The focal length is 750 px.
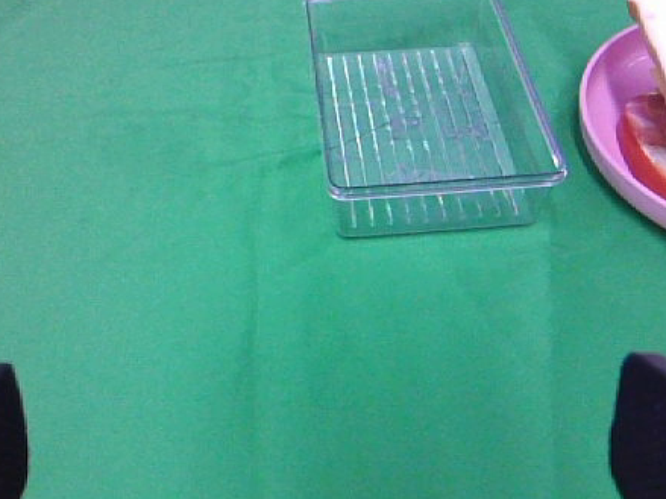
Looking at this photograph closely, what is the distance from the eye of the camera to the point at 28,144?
491mm

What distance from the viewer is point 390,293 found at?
424 millimetres

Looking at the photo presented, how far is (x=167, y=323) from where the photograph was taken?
41.1 cm

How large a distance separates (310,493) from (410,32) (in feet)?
1.112

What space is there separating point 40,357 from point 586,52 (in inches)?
16.69

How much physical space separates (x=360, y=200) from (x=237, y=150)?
101 mm

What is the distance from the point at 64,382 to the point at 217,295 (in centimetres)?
9.1

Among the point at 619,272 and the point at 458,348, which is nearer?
the point at 458,348

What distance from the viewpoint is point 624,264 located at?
0.437m

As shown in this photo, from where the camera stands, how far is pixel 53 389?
1.273 ft

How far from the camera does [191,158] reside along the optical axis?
19.09 inches

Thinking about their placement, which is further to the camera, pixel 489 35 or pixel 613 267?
pixel 489 35

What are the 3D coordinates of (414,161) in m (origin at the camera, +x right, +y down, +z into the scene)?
(0.053, -0.057, 0.483)

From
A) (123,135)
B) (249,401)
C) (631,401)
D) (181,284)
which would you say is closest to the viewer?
(631,401)

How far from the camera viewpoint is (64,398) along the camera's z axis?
1.264 feet

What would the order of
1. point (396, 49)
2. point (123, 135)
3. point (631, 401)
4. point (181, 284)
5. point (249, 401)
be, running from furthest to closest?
point (396, 49) > point (123, 135) > point (181, 284) > point (249, 401) > point (631, 401)

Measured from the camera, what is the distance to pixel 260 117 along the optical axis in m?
0.507

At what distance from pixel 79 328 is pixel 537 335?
24.8 centimetres

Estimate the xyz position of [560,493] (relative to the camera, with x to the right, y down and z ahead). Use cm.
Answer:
(10.6, 11.3, 36.0)

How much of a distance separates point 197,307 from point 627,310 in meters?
0.237

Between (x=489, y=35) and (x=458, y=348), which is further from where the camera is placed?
(x=489, y=35)

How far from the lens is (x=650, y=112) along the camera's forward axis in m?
0.472

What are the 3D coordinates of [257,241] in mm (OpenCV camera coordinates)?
(-45, -5, 444)
